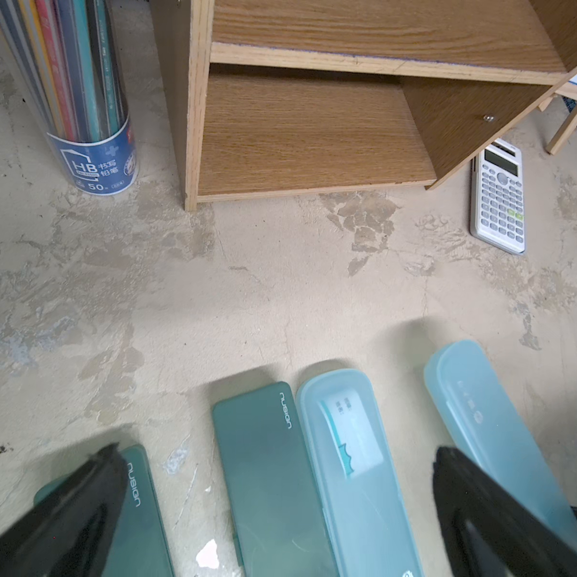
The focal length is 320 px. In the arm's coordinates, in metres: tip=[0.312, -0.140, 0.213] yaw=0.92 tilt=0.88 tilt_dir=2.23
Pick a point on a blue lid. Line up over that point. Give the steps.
Blue lid: pixel (337, 407)
Going straight down, the gripper lands at: (218, 433)
Offset right in the image ≈ 0.104 m
Offset up in the image ≈ 0.018 m
Image right, in the arm's axes = (cos(yaw), sin(yaw)) = (cos(0.92), sin(0.92)) = (0.606, 0.796)
Image up, in the arm's axes = (-sin(yaw), cos(yaw)) = (-0.796, 0.606)
Move = offset right × image right + offset up × image up = 0.104 × (0.606, 0.796) + 0.018 × (-0.796, 0.606) = (0.049, 0.094) m
Target = tip + move = (0.312, -0.140) + (0.049, 0.094) = (0.361, -0.046) m
Distance to move = √(0.049² + 0.094²) = 0.106 m
Lined up to begin with (within 0.02 m)? 0.106 ≥ 0.02, so no
